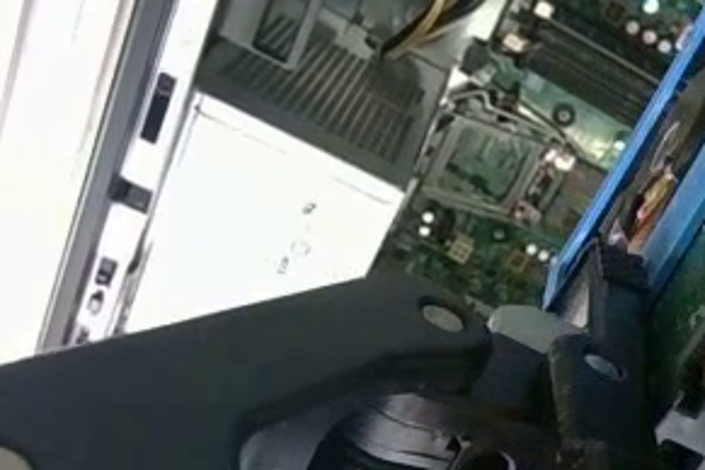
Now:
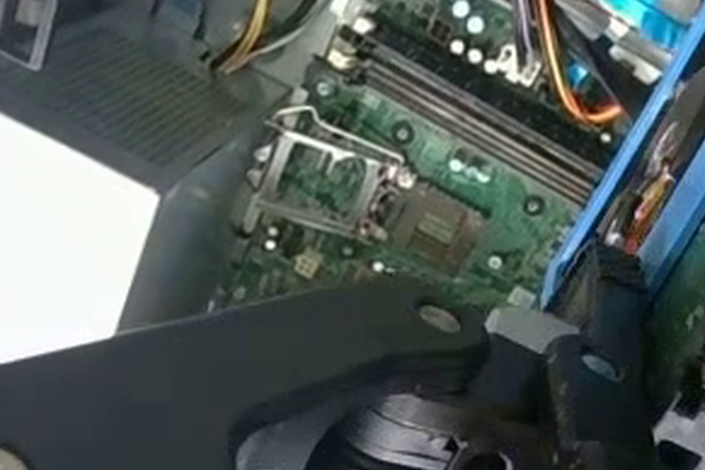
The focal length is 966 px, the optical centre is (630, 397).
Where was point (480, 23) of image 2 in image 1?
[656, 3]
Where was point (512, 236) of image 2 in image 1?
hidden
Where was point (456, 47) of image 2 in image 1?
[631, 27]
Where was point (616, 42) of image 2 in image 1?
out of view
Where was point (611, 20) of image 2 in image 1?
out of view
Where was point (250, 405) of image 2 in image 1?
on the gripper
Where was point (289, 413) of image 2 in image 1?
on the gripper
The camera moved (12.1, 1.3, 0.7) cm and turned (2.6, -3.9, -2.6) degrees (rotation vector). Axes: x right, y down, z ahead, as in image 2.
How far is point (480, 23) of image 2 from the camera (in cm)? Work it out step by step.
In image 1: (656, 3)
Lens distortion: small
Without the rotation = (656, 3) rotated by (-2.6, 3.9, 2.6) degrees = (738, 55)
Shift in x = 738 - 480 = 258 px
Pixels from centre = 738 - 630 = 108 px
Depth = (focal length * move right - pixels from centre * move ahead) / shift = (966 * 12.1 - 108 * 0.7) / 258 = (11688.6 - 75.6) / 258 = 11613 / 258 = 45.0 cm
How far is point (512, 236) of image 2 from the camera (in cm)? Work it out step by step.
In image 1: hidden, so can't triangulate
Estimated depth ~ 51.3 cm
